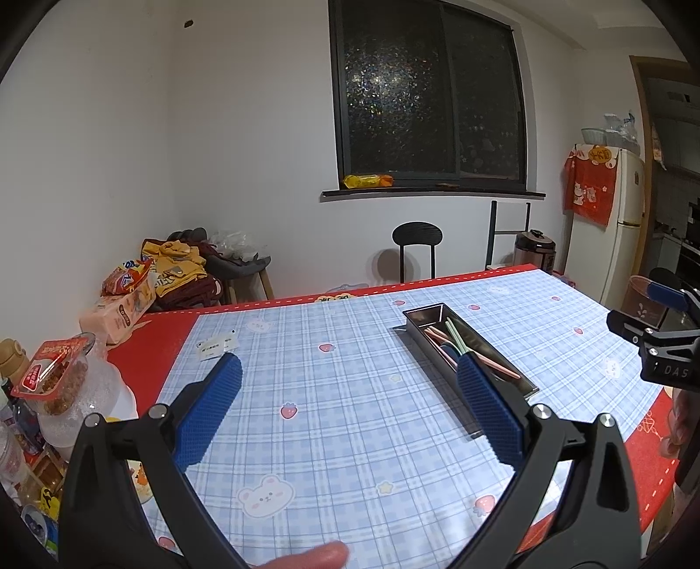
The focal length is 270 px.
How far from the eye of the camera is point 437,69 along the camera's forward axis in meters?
1.219

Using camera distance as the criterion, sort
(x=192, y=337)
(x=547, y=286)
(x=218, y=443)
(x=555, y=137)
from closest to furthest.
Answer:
(x=218, y=443) → (x=192, y=337) → (x=547, y=286) → (x=555, y=137)

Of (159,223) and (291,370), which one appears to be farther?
(159,223)

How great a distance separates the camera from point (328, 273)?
1.459m

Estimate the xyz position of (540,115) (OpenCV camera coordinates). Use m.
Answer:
(1.371, -1.191, 1.304)

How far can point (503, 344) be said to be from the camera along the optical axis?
455 mm

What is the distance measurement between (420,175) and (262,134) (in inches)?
35.78

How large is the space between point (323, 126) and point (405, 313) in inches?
42.73

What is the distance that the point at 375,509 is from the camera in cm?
21.1

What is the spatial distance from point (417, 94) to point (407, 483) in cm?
171.5

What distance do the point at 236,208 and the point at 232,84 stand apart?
2.191ft

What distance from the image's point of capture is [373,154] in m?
1.374

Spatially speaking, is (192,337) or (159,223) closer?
(192,337)

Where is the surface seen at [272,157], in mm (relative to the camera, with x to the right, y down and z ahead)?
(-381, -602, 1186)

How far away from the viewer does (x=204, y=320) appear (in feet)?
1.944

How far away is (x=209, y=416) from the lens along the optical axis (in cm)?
7.6

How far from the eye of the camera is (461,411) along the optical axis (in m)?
0.329
